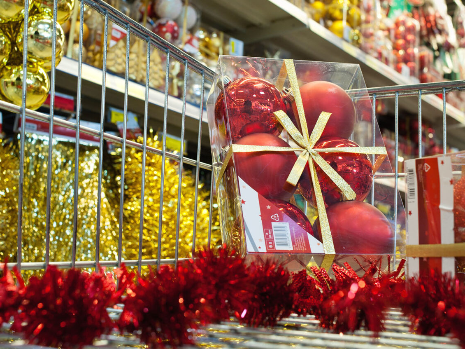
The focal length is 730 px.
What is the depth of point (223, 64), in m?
1.034
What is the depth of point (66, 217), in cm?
124.4
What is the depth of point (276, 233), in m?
0.918
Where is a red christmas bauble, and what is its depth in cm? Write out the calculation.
Pixel: (359, 228)
Edges: (317, 219), (394, 243)
Span in pixels = √((394 - 317)² + (243 - 219)²) = 81 px
Actual span ≈ 10.3 cm
Distance = focal length × actual span / span in pixels = 730 × 10.3 / 81 = 92.8 cm
